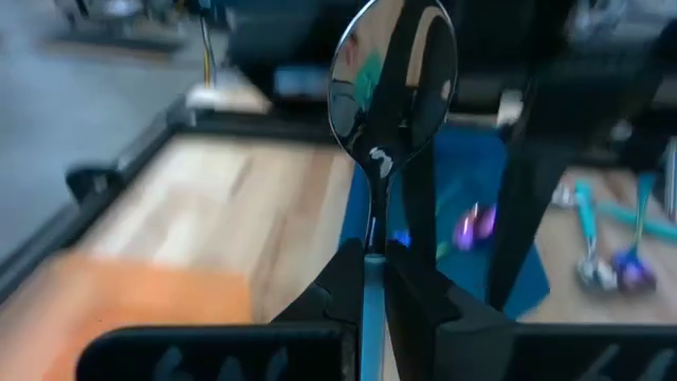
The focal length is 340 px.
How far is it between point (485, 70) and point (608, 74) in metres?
0.039

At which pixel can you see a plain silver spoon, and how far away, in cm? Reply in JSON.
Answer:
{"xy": [391, 73], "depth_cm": 10.2}

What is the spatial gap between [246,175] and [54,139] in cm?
231.9

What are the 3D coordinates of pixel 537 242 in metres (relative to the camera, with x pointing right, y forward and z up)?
(0.236, 0.409, -0.059)

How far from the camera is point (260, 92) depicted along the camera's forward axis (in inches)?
5.88

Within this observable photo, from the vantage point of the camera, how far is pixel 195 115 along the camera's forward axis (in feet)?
1.930

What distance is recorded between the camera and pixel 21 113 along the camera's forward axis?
2324 mm

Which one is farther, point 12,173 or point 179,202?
point 12,173

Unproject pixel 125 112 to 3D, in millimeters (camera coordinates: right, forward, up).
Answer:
(-1496, 2351, 560)

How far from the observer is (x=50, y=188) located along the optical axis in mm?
1759

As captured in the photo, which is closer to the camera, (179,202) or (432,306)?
(432,306)

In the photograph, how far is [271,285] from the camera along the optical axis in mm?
363

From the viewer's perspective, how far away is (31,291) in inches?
11.64

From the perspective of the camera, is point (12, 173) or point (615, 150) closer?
point (615, 150)

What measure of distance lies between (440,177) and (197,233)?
33.6cm

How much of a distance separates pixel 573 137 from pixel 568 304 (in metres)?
0.328

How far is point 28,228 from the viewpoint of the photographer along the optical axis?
61.33 inches

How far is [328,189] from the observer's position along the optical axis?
0.474 metres
